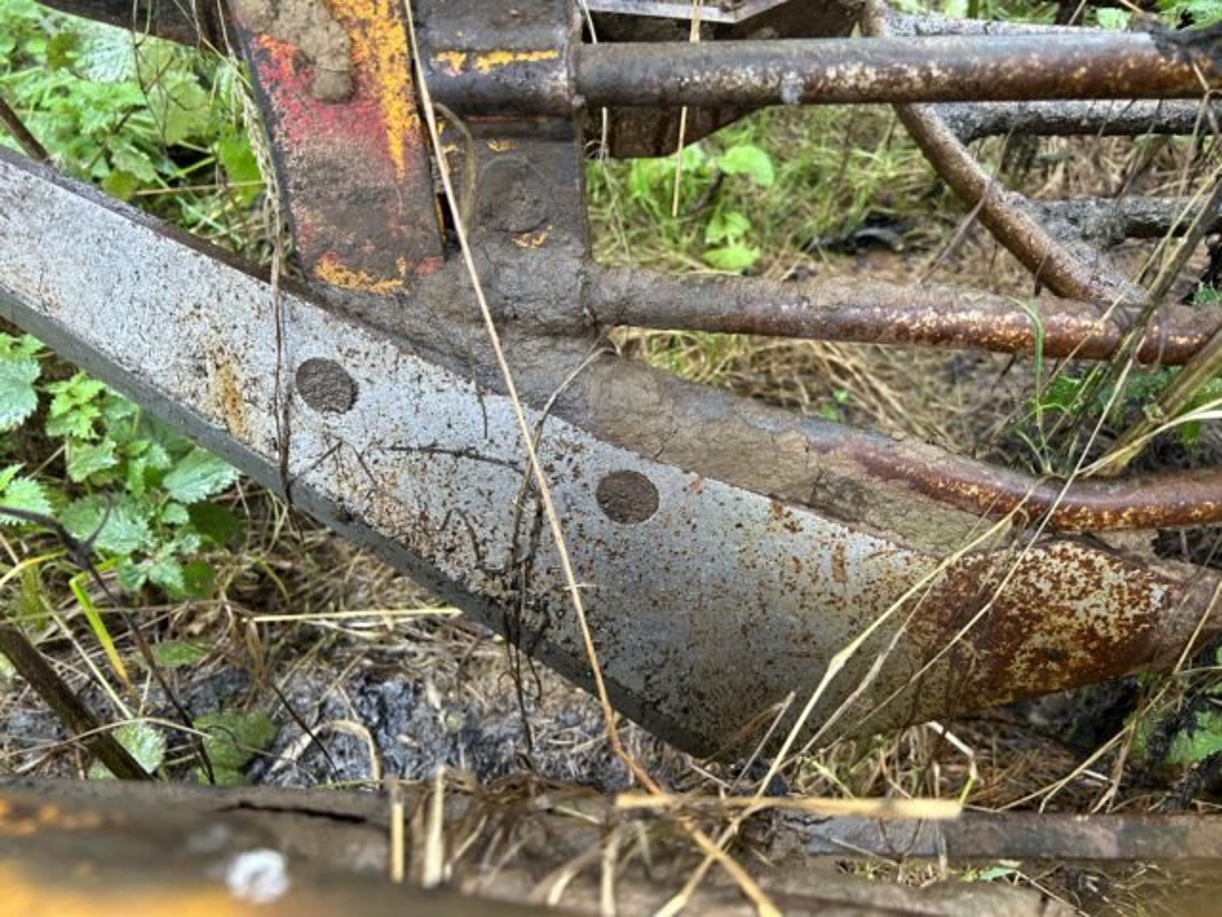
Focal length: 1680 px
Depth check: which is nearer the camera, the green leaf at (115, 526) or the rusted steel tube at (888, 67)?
The rusted steel tube is in front.
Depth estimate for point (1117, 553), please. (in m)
The camera is 0.730 metres from point (1117, 553).
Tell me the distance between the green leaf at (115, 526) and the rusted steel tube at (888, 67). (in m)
That's roughly 0.540 metres.
